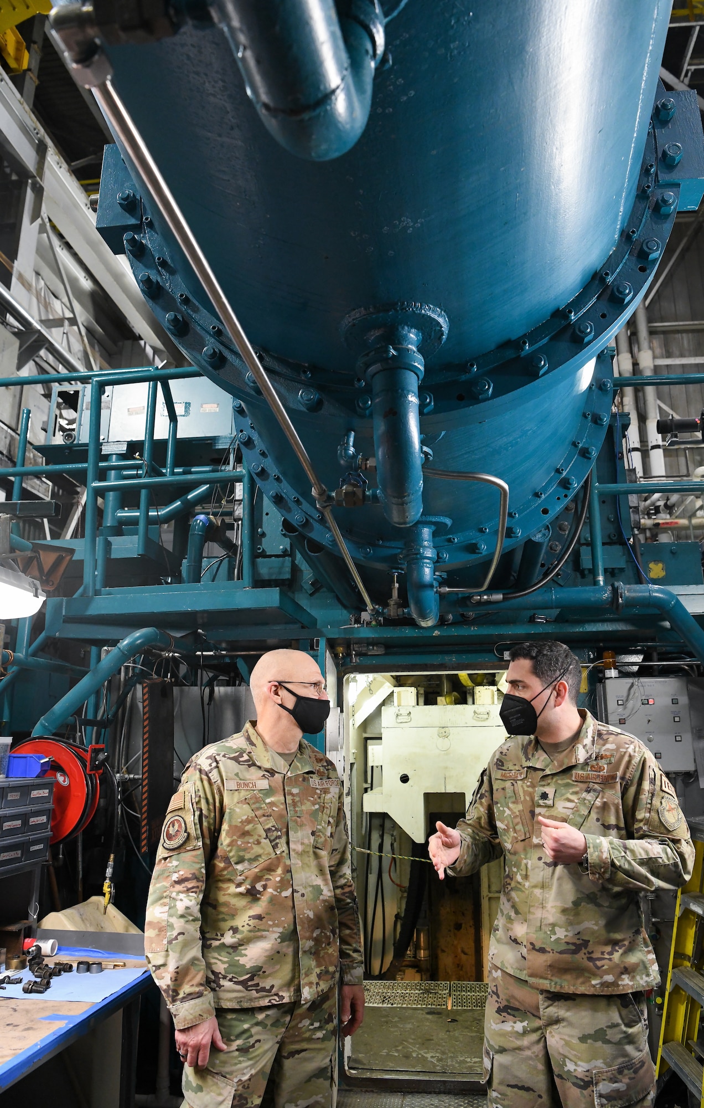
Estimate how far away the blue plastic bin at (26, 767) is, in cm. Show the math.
Opposite edges: (7, 765), (50, 766)
True size ≈ 21.2 cm
Apparent size = sqrt((50 - 7)^2 + (766 - 765)^2) = 43 px
Focal length ≈ 720 px
Distance from the camera = focal length * true size / apparent size = 720 * 21.2 / 43 = 355.0 cm
